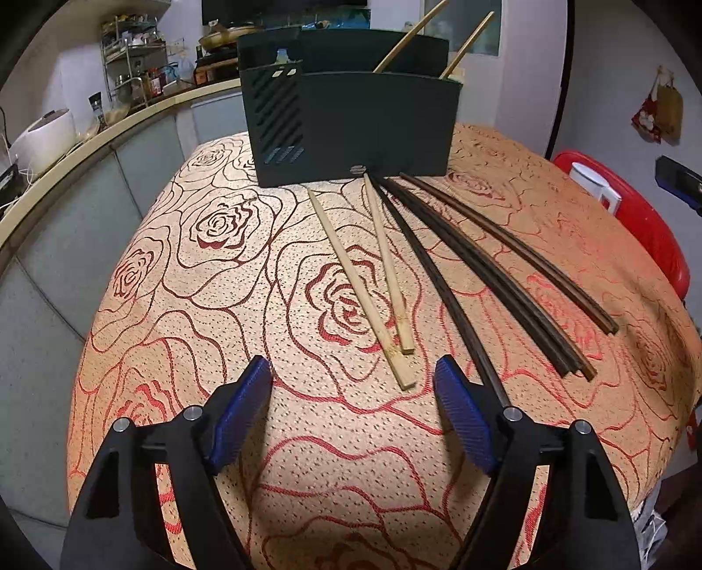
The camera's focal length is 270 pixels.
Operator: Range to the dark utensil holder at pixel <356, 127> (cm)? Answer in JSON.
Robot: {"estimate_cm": 22.1}
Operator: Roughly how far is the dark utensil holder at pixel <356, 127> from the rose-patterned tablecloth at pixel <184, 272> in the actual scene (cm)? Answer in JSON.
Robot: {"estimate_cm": 19.5}
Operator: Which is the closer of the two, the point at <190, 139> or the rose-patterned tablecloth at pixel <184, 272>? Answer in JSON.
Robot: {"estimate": "rose-patterned tablecloth at pixel <184, 272>"}
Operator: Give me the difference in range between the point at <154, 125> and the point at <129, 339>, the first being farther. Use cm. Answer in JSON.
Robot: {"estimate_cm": 49.0}
